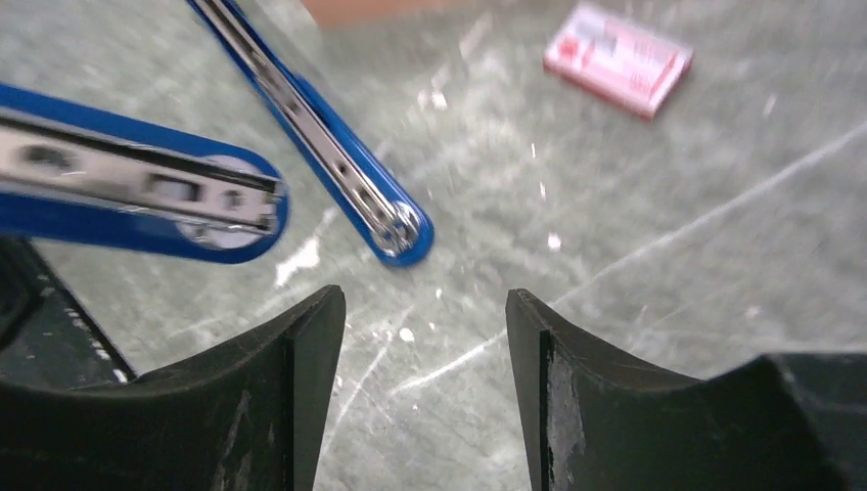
* **fingertip-to-white-and-red box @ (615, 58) distance:** 0.182m
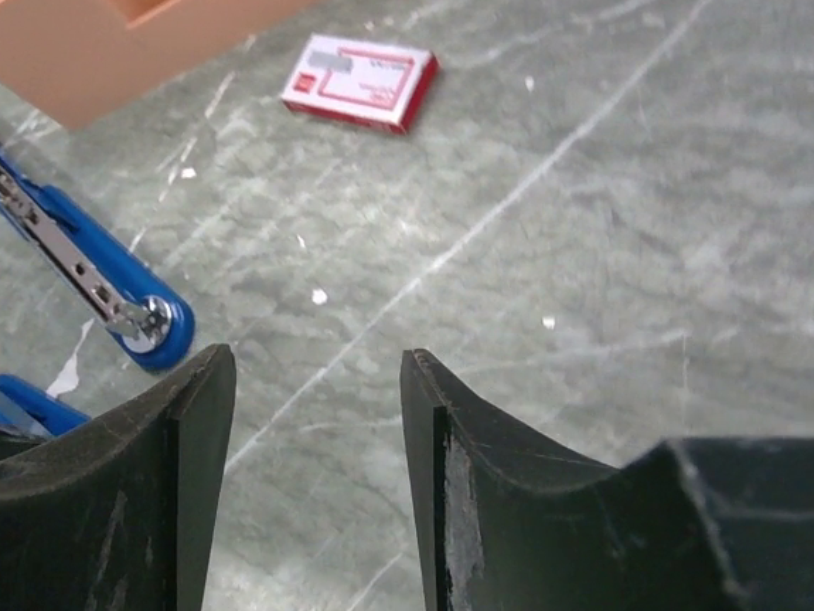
* **fingertip-to-blue stapler @ (143, 315) distance:** 0.159m
